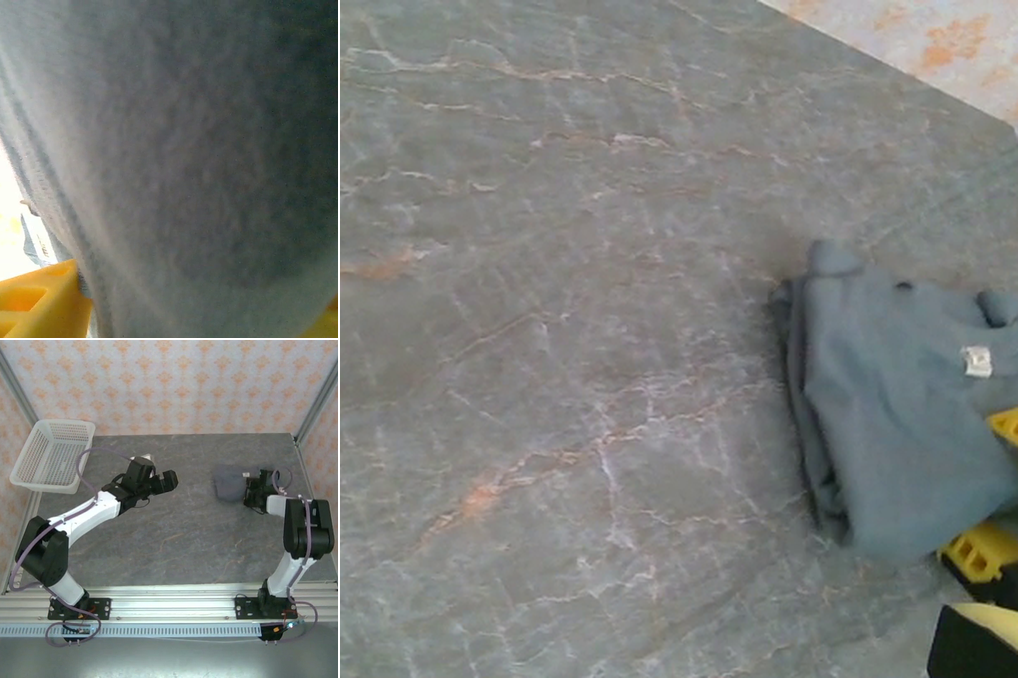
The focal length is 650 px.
Tell me the sideways offset of the t-shirt near (897, 423) relative to the end effector. Give it in centimetres. Count right as positive.
15.3

